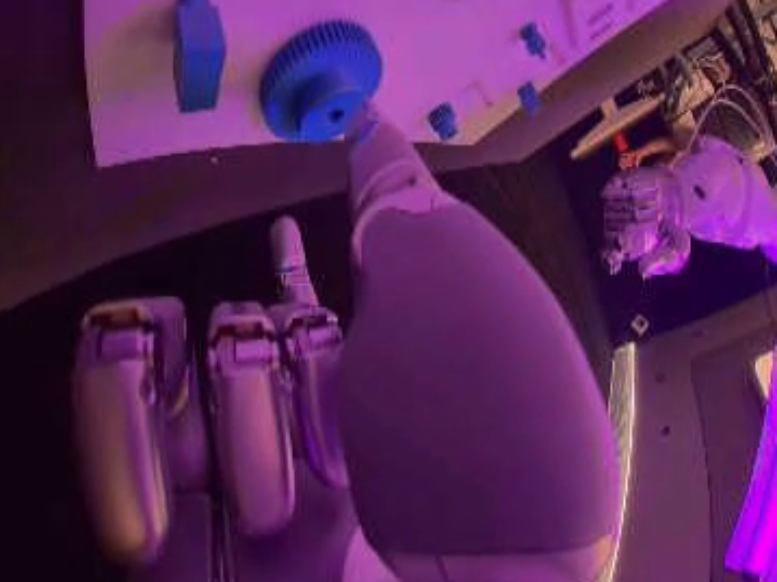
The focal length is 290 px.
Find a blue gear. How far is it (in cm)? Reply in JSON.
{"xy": [325, 74], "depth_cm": 11.0}
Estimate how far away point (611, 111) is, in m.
1.109
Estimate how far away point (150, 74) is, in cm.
7.6
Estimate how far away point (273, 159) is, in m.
0.190
